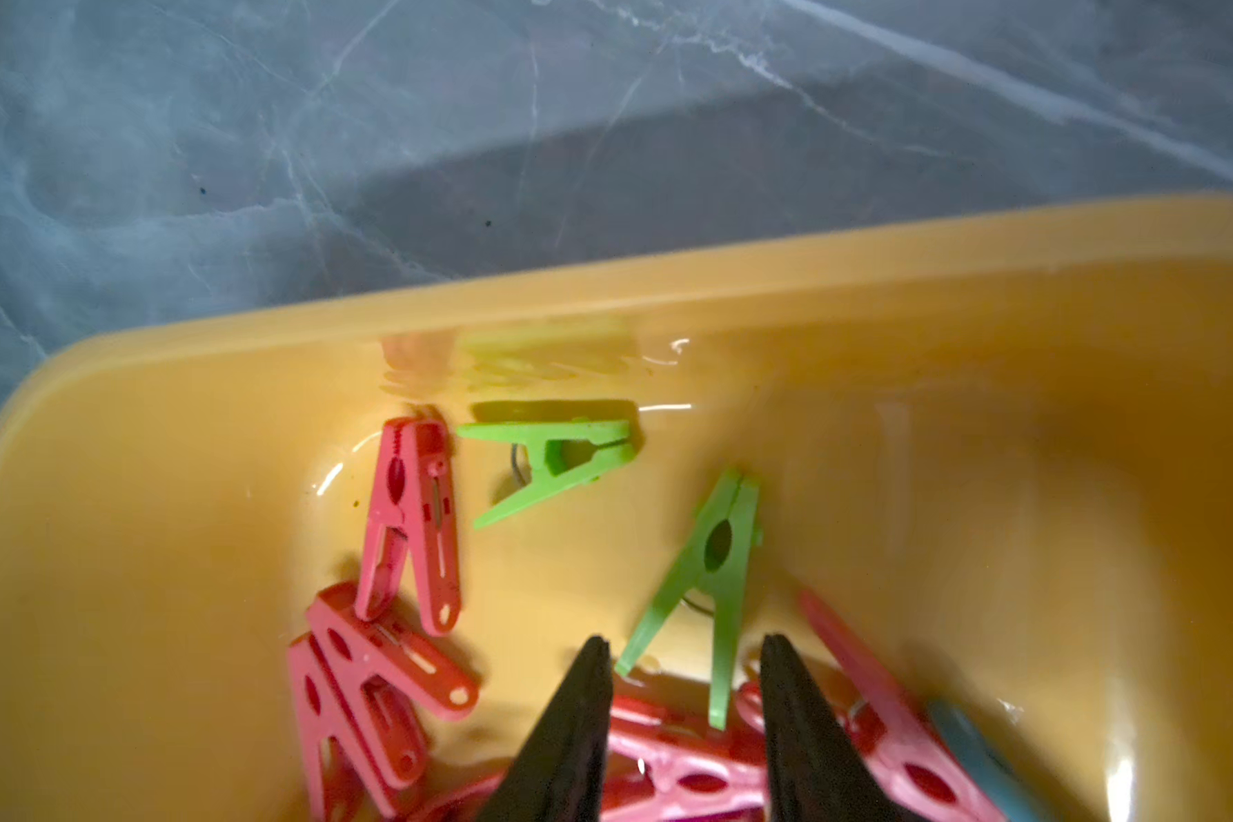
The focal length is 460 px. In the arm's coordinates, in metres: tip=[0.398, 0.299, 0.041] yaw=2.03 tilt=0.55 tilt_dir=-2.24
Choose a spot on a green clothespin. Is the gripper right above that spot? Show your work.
Green clothespin: at (714, 570)
Where the gripper would land: (695, 613)
Offset right in the image: about 0.006 m
Offset up in the image: about 0.012 m
Image right, in the arm's axes = (cos(yaw), sin(yaw)) = (cos(2.03), sin(2.03)) = (-0.443, 0.896)
Image up, in the arm's axes = (-sin(yaw), cos(yaw)) = (-0.896, -0.443)
Move = offset right * image right + offset up * image up = 0.006 * (-0.443, 0.896) + 0.012 * (-0.896, -0.443) = (-0.013, 0.000) m
Target = tip + move = (0.398, 0.299) + (-0.013, 0.000) = (0.385, 0.299) m
Length of the move = sqrt((-0.013)^2 + 0.000^2) = 0.013 m
Lined up (within 0.02 m)? 0.013 < 0.02, so yes
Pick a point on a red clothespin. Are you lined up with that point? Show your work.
Red clothespin: at (410, 515)
Where the gripper would land: (695, 613)
Offset right in the image: about -0.077 m
Offset up in the image: about 0.020 m
Image right, in the arm's axes = (cos(yaw), sin(yaw)) = (cos(2.03), sin(2.03)) = (-0.443, 0.896)
Image up, in the arm's axes = (-sin(yaw), cos(yaw)) = (-0.896, -0.443)
Move = offset right * image right + offset up * image up = -0.077 * (-0.443, 0.896) + 0.020 * (-0.896, -0.443) = (0.016, -0.078) m
Target = tip + move = (0.398, 0.299) + (0.016, -0.078) = (0.414, 0.221) m
Length of the move = sqrt(0.016^2 + (-0.078)^2) = 0.080 m
Lined up (within 0.02 m)? 0.080 >= 0.02, so no
